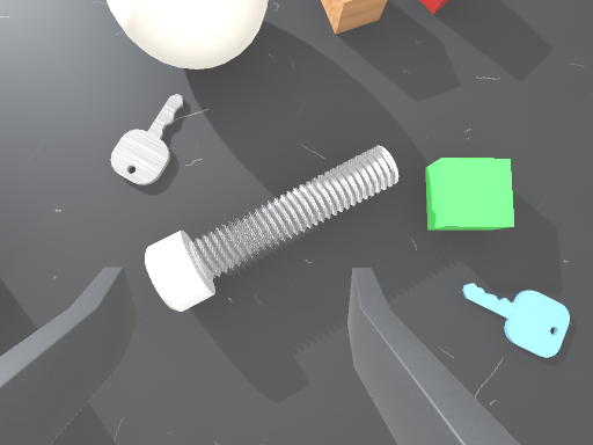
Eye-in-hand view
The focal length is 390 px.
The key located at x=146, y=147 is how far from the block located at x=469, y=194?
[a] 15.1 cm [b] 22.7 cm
a
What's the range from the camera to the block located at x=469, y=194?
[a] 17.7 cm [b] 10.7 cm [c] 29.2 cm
a
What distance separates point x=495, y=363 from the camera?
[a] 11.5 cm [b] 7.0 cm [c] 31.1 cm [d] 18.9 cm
d
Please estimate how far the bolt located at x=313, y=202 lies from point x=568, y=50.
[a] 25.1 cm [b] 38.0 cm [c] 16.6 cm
c
